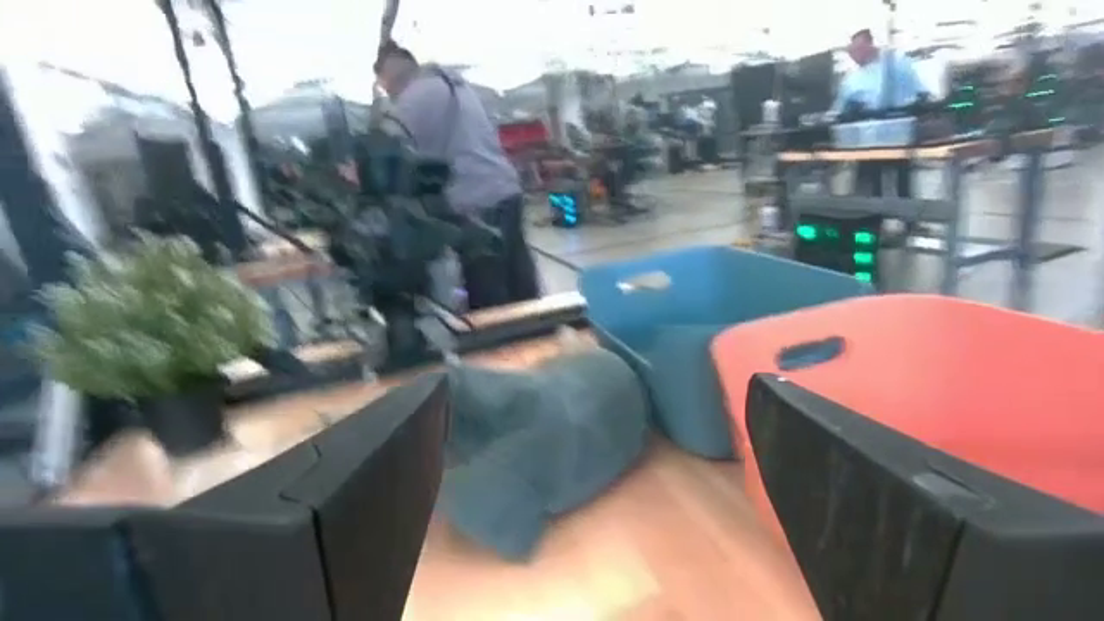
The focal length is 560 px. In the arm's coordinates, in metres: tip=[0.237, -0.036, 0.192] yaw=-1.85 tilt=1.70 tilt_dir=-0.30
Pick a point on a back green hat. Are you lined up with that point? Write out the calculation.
Back green hat: pixel (537, 430)
Spot straight below the gripper: below the picture
Error right in the picture ≈ -0.041 m
Error up in the picture ≈ 0.277 m
Picture right, in the arm's axes = (cos(yaw), sin(yaw)) = (cos(-1.85), sin(-1.85)) = (-0.276, -0.961)
Picture up, in the arm's axes = (-sin(yaw), cos(yaw)) = (0.961, -0.276)
Move = error right × picture right + error up × picture up = -0.041 × (-0.276, -0.961) + 0.277 × (0.961, -0.276) = (0.278, -0.037) m
Goal = tip + move = (0.237, -0.036) + (0.278, -0.037) = (0.515, -0.073) m
Distance to move = √(0.278² + (-0.037)²) = 0.280 m
Lined up (within 0.02 m)? 0.280 ≥ 0.02, so no
